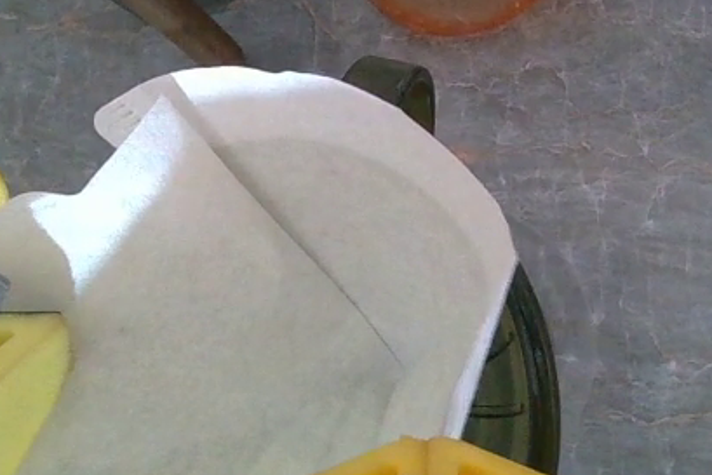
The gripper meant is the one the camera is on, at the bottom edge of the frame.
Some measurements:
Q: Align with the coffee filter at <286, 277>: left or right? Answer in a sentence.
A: The lateral correction needed for the coffee filter at <286, 277> is to the left.
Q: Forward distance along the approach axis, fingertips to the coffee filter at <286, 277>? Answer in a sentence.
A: The coffee filter at <286, 277> lies ahead of the gripper tips, along the gripper axis, by 1.9 inches.
